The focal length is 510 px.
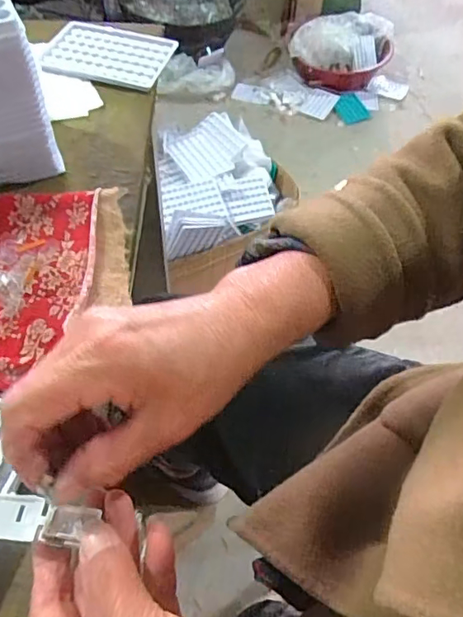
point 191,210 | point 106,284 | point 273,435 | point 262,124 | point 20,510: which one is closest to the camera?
point 20,510

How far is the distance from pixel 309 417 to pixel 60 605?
0.785 ft

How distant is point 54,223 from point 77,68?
22.6 cm

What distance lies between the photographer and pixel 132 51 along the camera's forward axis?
540 mm

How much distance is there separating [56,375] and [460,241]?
0.750 ft

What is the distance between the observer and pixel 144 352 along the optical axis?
219mm

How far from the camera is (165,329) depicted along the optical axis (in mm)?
232

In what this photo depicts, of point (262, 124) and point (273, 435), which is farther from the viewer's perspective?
point (262, 124)

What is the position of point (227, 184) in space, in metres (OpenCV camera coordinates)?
(-0.008, -0.237, 0.973)

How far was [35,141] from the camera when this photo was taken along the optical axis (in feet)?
1.336

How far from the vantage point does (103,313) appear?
0.234m

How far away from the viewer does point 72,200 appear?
0.397m

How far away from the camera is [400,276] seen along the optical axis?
0.910 ft

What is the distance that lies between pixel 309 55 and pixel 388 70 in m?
0.291

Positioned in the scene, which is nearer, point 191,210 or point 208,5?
point 191,210

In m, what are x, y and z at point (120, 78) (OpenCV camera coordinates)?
(-0.112, -0.232, 0.513)

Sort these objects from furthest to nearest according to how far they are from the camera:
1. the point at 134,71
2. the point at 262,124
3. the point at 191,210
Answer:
1. the point at 262,124
2. the point at 191,210
3. the point at 134,71

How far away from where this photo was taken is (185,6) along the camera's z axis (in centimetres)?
161.9

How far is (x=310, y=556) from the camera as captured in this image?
0.314 m

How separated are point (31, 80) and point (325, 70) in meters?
1.482

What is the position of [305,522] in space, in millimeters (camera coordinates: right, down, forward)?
(47, 135, 326)

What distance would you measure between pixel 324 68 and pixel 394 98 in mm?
276

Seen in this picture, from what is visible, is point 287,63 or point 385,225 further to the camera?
point 287,63
